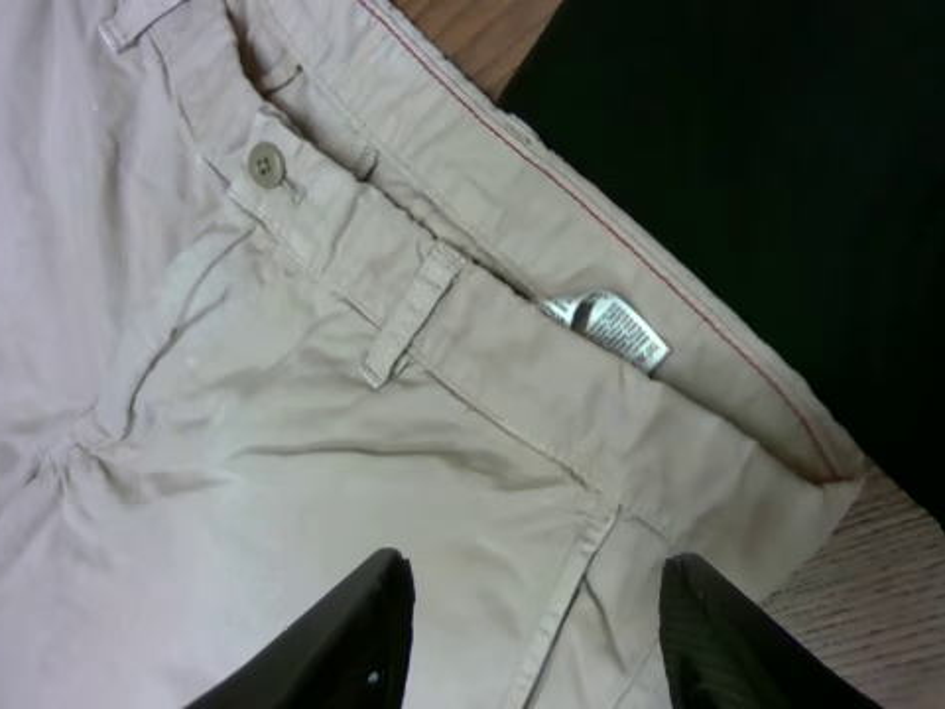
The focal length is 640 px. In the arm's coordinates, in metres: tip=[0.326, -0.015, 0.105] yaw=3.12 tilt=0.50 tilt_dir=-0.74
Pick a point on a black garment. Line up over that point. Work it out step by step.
Black garment: pixel (886, 158)
Where the gripper would land: (666, 435)
Gap right in the picture ≈ 0.053 m
Gap up in the picture ≈ 0.076 m
Picture right, in the arm's axes = (cos(yaw), sin(yaw)) = (cos(3.12), sin(3.12)) = (-1.000, 0.022)
Picture up, in the arm's axes = (-sin(yaw), cos(yaw)) = (-0.022, -1.000)
Move = gap right × picture right + gap up × picture up = 0.053 × (-1.000, 0.022) + 0.076 × (-0.022, -1.000) = (-0.055, -0.075) m
Target = tip + move = (0.326, -0.015) + (-0.055, -0.075) = (0.271, -0.090) m
Distance to move = √((-0.055)² + (-0.075)²) = 0.093 m
Already lined up (within 0.02 m)? 0.093 ≥ 0.02, so no
